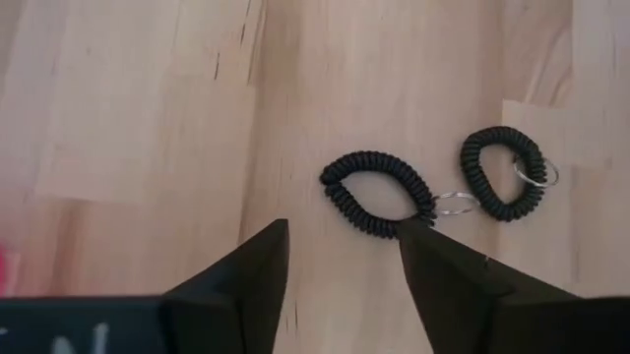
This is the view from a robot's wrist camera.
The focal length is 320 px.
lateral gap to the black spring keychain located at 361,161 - 1.2 centimetres to the right
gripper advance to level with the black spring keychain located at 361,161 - 5.7 centimetres
